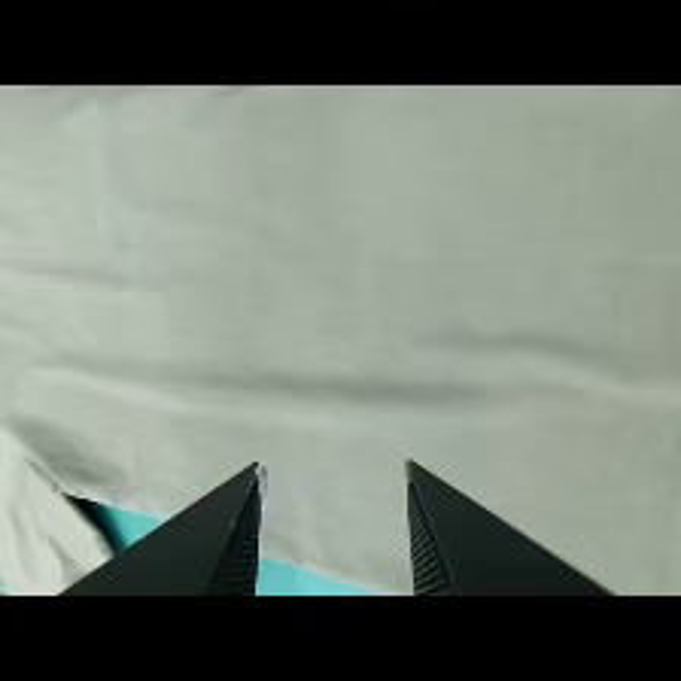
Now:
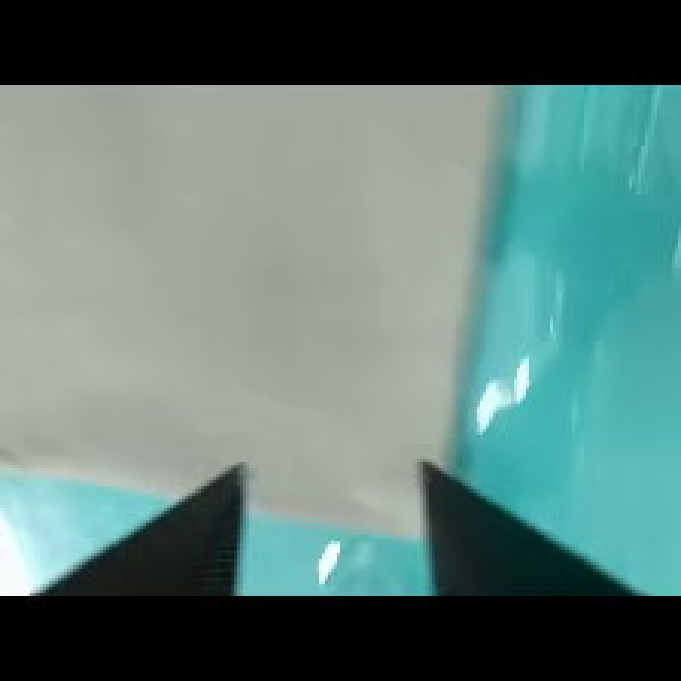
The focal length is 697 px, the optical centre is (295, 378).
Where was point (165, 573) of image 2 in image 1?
on the gripper
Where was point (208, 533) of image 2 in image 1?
on the gripper
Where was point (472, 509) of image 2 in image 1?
on the gripper
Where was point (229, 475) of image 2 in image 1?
on the gripper
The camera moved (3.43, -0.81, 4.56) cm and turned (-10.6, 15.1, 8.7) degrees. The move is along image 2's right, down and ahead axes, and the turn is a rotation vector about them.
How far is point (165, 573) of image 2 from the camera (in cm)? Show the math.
In image 1: it moves with the camera, so can't triangulate
Depth ≈ 10.8 cm
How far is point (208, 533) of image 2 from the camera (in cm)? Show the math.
In image 1: it moves with the camera, so can't triangulate
Depth ≈ 12.4 cm
